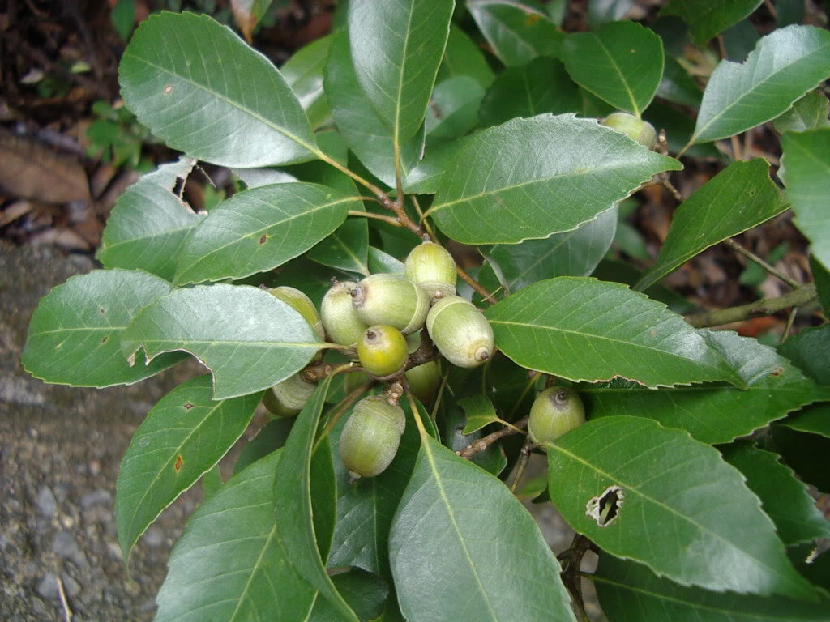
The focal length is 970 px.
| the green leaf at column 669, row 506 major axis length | 6.5 cm |
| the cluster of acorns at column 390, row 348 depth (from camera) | 22.3 cm |
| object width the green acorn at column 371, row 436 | 1.4 cm |
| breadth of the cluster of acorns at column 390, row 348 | 5.3 cm |
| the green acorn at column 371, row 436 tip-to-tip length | 2.1 cm |
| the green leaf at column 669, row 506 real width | 2.8 cm |
